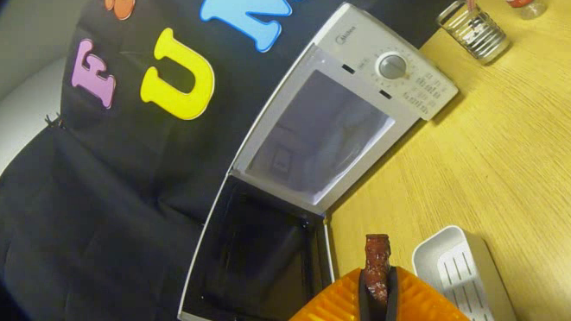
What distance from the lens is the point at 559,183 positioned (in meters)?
0.164

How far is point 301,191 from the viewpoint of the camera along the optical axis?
57.3 centimetres

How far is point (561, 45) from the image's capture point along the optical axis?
7.76 inches

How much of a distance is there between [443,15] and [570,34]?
0.734 feet

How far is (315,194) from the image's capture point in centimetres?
58.0

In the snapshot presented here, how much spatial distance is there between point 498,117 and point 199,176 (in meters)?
1.033

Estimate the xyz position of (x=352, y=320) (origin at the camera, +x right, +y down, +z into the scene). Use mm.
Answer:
(19, 68, 87)

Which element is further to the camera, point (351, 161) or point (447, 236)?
point (351, 161)

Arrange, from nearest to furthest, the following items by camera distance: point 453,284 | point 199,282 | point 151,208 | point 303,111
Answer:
1. point 453,284
2. point 199,282
3. point 303,111
4. point 151,208

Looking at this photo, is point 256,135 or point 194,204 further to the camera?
point 194,204

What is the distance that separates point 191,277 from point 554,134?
17.36 inches

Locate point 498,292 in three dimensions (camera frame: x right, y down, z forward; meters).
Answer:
(0.168, 0.135, 0.163)

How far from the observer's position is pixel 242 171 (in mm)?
524

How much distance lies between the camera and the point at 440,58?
485 mm

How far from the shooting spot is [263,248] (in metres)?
0.415

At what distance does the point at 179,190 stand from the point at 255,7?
2.753 feet

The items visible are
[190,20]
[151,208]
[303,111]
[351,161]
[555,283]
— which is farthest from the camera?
[151,208]

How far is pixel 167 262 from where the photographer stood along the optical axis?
0.966 metres

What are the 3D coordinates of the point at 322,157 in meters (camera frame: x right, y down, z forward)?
(0.068, -0.006, 0.522)

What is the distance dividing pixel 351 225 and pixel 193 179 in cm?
79.2

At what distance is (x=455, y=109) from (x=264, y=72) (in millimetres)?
611

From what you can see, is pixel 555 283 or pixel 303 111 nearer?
pixel 555 283

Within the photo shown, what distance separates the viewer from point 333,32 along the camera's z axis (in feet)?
1.087
